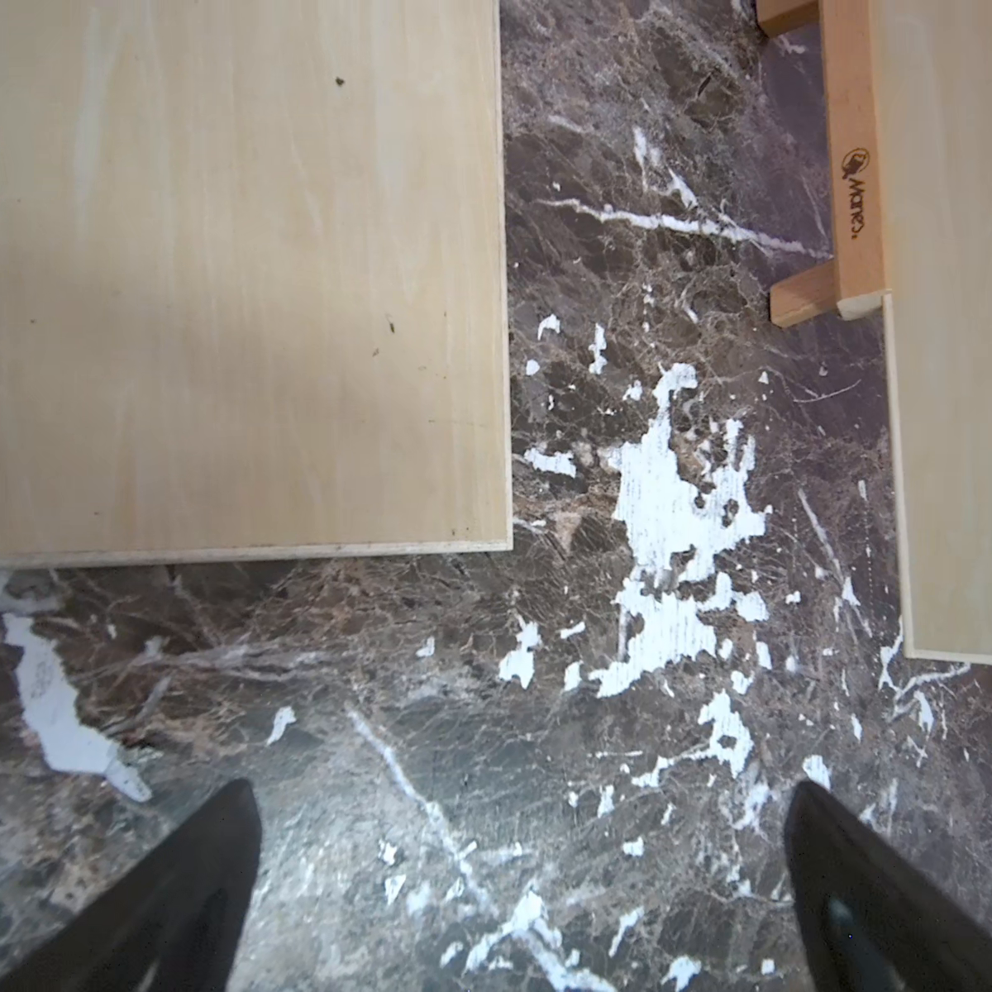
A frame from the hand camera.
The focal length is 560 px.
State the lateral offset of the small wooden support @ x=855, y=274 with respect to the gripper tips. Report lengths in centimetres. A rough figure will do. Roughly 15 cm to the right for the small wooden support @ x=855, y=274.
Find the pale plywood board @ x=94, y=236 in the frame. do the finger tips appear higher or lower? In the frame, the finger tips appear lower than the pale plywood board @ x=94, y=236.
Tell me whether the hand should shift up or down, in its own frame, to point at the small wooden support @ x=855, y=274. To aim directly at the small wooden support @ x=855, y=274, the end effector must shift, in its own frame, up.
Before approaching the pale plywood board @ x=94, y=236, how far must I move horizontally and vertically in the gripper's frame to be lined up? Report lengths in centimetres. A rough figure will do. In the gripper's own frame, pointing the fingers straight at the pale plywood board @ x=94, y=236 calls for a shift of 11 cm to the left and 8 cm up.
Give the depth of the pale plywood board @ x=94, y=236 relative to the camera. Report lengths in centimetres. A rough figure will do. About 14 cm.
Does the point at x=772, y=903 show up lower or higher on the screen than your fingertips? In the picture, the point at x=772, y=903 appears lower than the fingertips.
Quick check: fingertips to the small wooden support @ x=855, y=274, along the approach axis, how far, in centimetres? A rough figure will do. I'd say 21 cm.
